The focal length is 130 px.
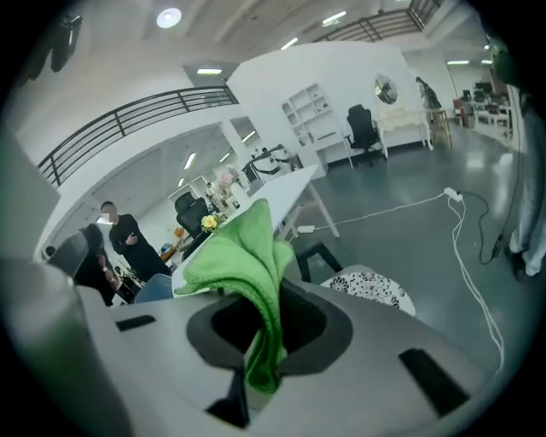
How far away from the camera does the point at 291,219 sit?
3.541 ft

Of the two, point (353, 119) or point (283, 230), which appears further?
point (353, 119)

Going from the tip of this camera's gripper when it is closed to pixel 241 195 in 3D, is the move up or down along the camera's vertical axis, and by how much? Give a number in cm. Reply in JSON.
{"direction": "up", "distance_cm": 17.9}

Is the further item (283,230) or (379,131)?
(379,131)

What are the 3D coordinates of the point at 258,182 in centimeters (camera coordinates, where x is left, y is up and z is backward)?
(19.0, 47.4, -173.9)

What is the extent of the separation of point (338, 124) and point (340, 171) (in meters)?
1.028

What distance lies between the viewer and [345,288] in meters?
0.409

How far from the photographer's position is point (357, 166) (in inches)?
87.20

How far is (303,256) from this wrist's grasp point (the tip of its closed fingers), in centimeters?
38.2

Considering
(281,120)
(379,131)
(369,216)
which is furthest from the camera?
(281,120)

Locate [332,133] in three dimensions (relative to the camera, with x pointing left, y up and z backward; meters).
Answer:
(-1.334, 1.830, -2.404)

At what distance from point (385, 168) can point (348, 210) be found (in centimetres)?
119.9

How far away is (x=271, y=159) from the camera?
102.78 inches

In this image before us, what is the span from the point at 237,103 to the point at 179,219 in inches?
144.28

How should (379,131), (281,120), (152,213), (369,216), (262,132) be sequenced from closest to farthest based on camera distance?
(369,216) → (379,131) → (281,120) → (262,132) → (152,213)

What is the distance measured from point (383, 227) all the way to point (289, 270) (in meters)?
0.964

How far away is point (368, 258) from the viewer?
2.756ft

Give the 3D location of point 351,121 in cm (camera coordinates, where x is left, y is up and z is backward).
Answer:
(-160.4, 190.1, -198.8)

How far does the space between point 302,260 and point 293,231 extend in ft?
3.487

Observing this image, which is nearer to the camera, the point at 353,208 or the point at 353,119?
the point at 353,208

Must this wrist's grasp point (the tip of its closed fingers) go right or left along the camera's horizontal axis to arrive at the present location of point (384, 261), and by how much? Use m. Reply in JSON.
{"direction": "right", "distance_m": 0.830}

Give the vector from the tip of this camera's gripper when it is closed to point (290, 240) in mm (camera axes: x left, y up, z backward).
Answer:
(-234, -236, -1432)

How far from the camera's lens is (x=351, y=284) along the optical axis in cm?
40.3

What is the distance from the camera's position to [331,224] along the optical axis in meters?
1.135

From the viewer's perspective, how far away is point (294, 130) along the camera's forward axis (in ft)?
8.759

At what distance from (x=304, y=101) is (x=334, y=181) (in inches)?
72.69

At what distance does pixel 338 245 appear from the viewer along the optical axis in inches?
43.24
